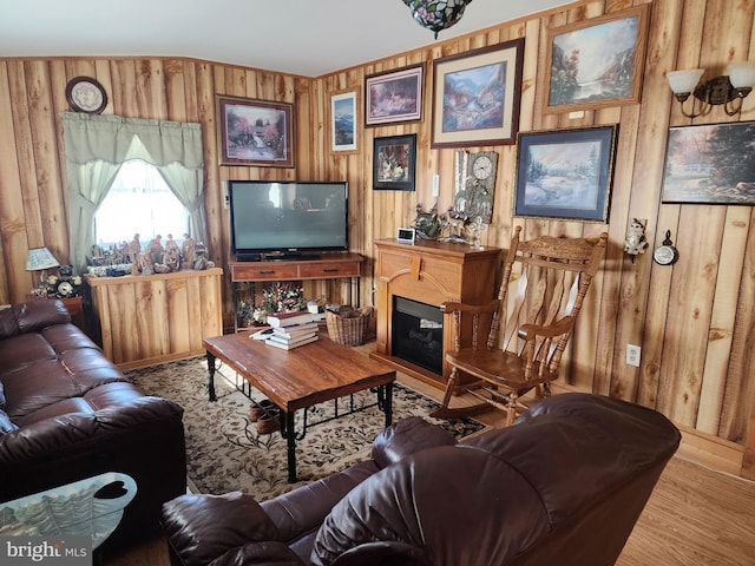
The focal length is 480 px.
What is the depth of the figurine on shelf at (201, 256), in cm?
416.6
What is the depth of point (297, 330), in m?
2.922
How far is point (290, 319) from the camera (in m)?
2.945
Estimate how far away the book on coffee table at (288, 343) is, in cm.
290.2
